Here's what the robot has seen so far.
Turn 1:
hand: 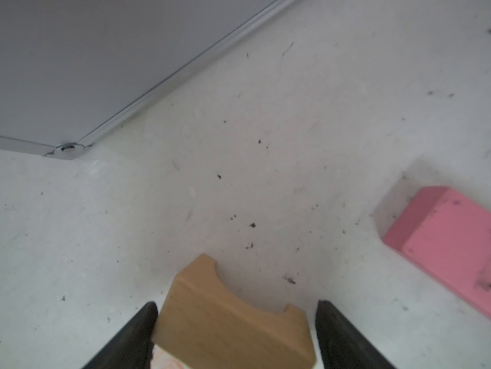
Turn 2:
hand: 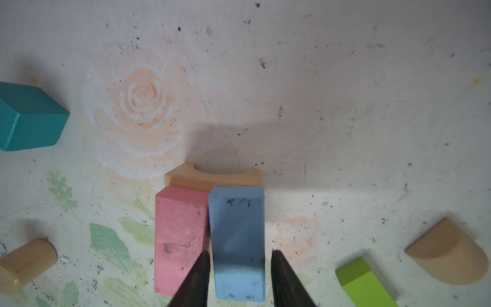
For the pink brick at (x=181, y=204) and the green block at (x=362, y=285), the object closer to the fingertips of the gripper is the pink brick.
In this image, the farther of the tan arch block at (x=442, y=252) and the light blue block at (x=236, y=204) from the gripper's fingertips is the tan arch block.
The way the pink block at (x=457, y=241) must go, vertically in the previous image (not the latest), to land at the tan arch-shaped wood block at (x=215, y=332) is down.
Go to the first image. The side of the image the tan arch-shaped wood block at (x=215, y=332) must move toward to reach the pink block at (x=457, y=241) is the right.
